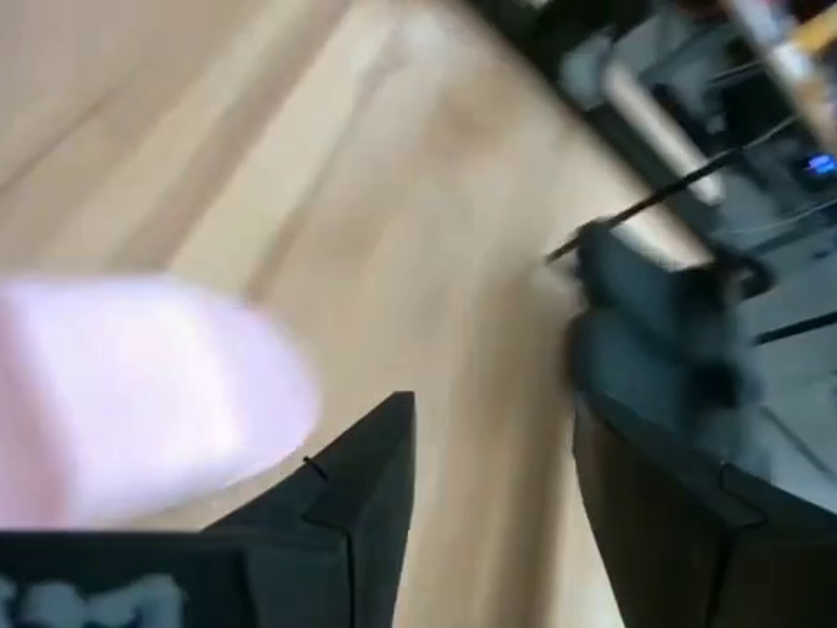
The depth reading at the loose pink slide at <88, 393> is 19 cm.
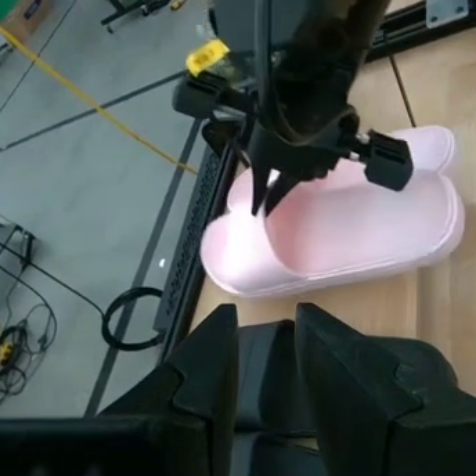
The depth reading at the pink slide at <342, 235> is 43 cm.
